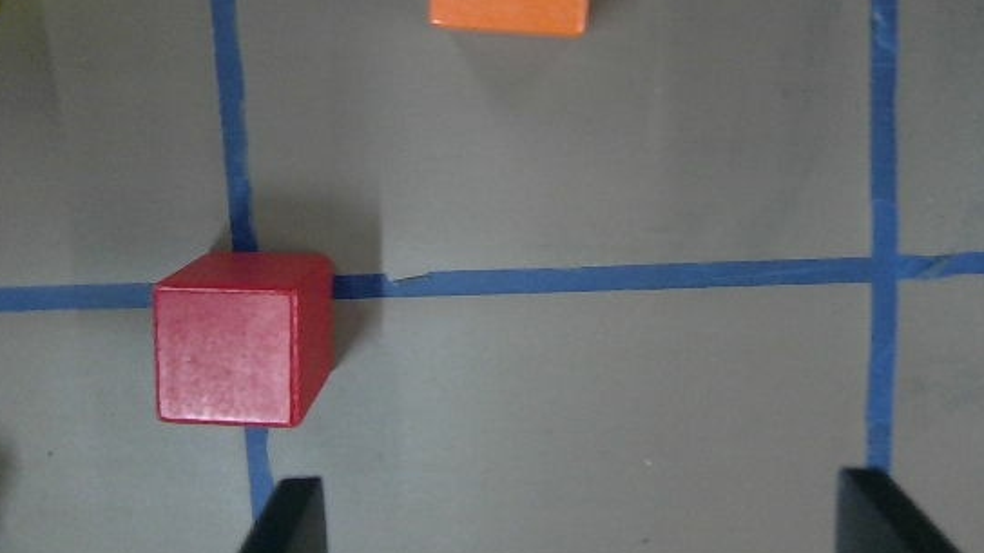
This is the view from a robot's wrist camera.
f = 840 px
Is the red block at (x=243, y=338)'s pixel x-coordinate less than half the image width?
yes
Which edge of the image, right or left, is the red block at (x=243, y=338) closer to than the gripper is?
left
